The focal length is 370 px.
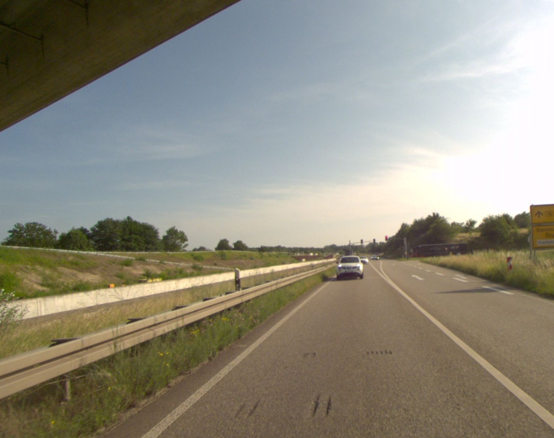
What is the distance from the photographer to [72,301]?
4649 centimetres

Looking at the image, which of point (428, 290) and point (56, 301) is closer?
point (428, 290)

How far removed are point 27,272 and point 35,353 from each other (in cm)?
5735

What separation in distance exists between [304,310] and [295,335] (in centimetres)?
351

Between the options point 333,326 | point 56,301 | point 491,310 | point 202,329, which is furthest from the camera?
point 56,301

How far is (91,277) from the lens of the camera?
224 feet

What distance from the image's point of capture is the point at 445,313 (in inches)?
354

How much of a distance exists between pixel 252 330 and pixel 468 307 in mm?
6133

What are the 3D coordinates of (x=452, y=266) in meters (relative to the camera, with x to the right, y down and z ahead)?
(16.56, 4.30, 31.98)

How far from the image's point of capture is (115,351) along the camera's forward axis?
4.79m

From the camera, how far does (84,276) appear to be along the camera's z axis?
2652 inches

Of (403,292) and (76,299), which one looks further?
(76,299)

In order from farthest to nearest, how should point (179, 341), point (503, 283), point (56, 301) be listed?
point (56, 301) → point (503, 283) → point (179, 341)

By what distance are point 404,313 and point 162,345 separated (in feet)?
20.4

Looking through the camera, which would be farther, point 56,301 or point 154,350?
point 56,301

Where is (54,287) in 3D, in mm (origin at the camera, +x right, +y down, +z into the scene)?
(-29225, 9681, 58318)

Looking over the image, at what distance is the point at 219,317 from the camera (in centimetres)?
940

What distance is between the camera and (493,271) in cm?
1857

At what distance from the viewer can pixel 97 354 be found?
4533mm

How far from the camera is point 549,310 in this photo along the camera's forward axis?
27.7 feet

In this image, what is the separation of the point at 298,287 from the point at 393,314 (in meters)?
7.02

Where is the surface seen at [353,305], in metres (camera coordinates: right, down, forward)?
(2.56, 2.81, 11.68)

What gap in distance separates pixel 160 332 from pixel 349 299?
28.7 ft
